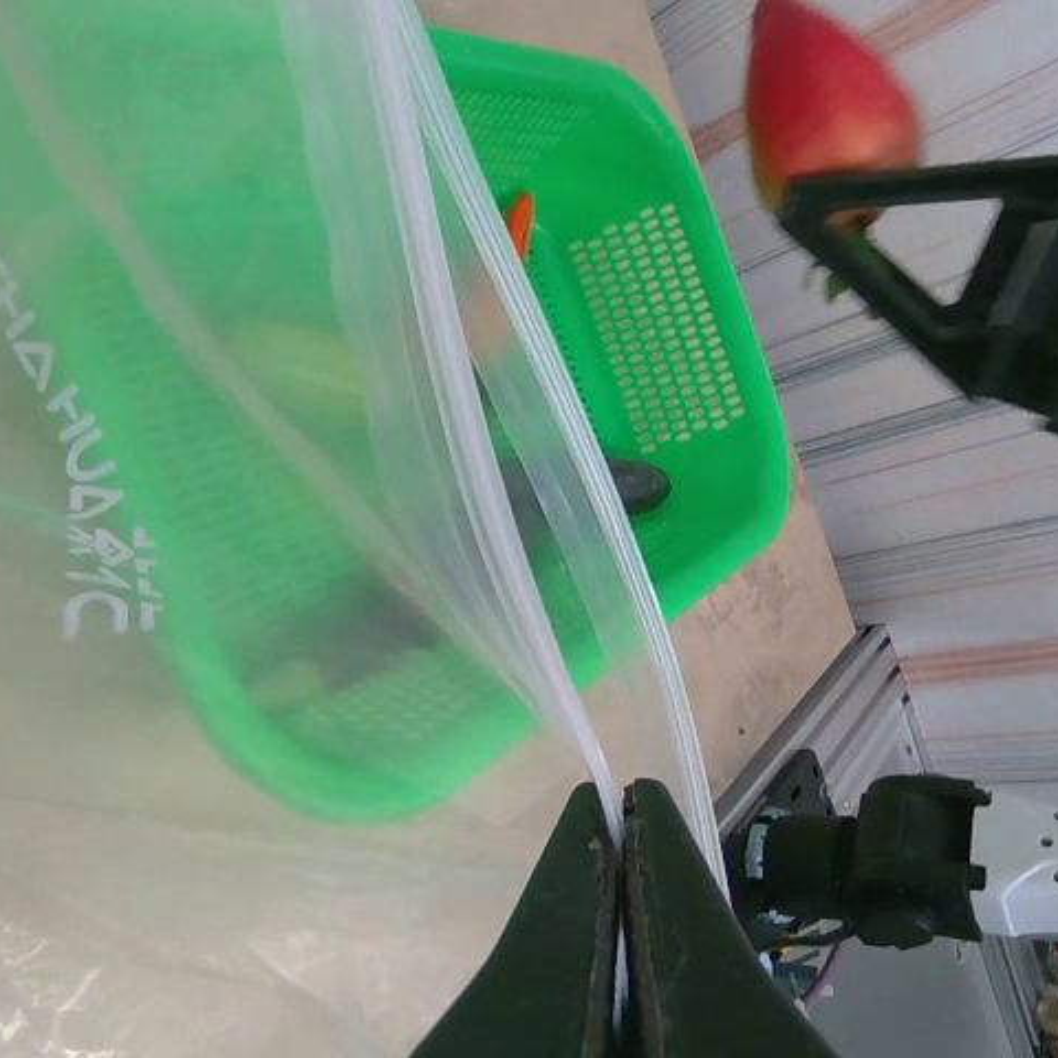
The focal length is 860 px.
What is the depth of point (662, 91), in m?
0.689
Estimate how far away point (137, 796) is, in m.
0.294
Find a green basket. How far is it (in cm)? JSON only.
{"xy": [679, 287], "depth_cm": 50.5}
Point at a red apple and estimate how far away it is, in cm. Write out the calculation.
Position in the image: (823, 106)
Edge pixels: (746, 111), (891, 66)
Size in pixels = √((891 - 746)² + (111 - 66)²) = 152 px
Actual size ≈ 4.3 cm
Distance from the camera = focal length · actual size / size in pixels = 860 · 4.3 / 152 = 24.3 cm
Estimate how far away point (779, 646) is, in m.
0.651
